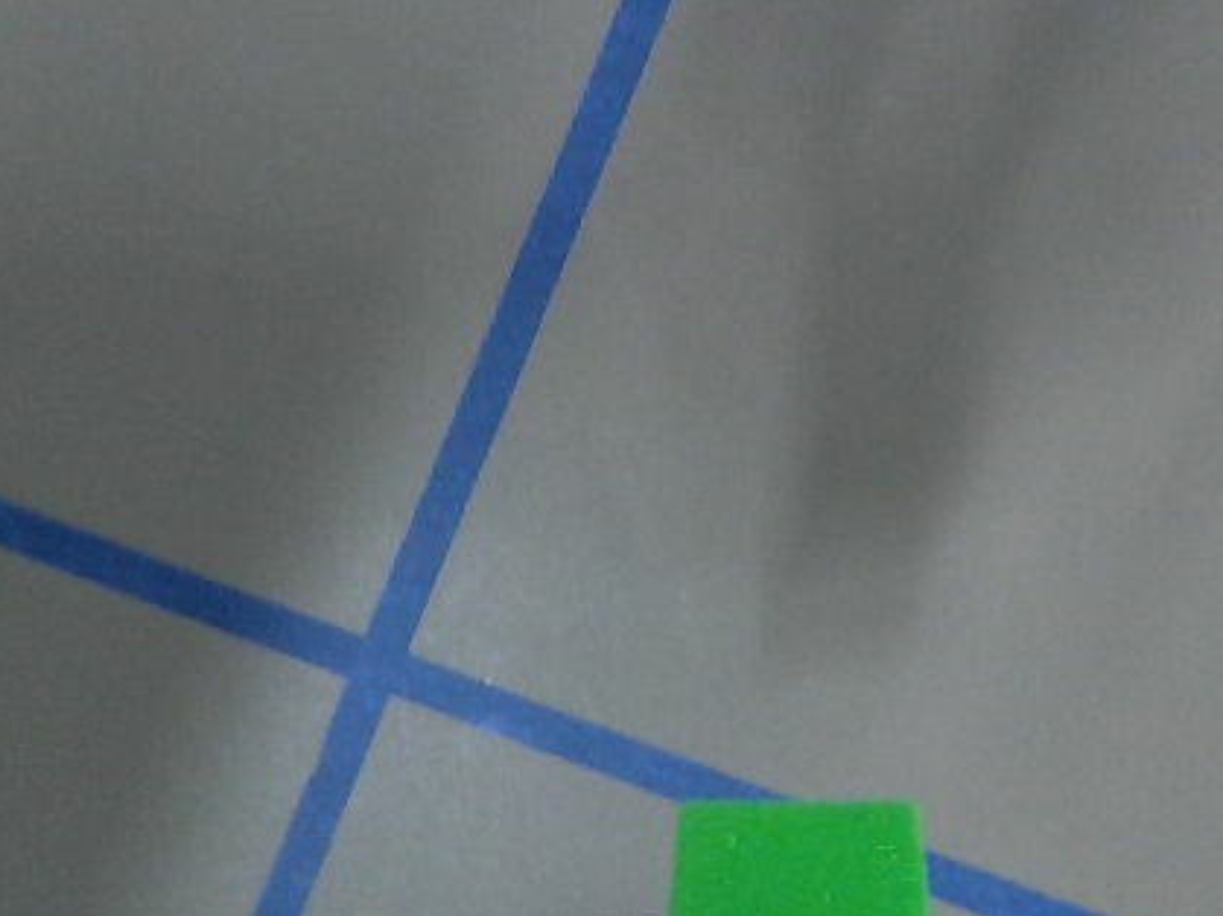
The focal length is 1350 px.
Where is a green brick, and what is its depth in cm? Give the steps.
Pixel: (801, 867)
Opposite edges: (672, 888), (929, 888)
Apparent size = 929 - 672 = 257 px
Physical size ≈ 3.1 cm
Distance = focal length * physical size / apparent size = 1350 * 3.1 / 257 = 16.3 cm
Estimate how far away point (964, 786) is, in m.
0.31
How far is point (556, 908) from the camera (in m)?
0.31
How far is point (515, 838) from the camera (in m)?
0.31
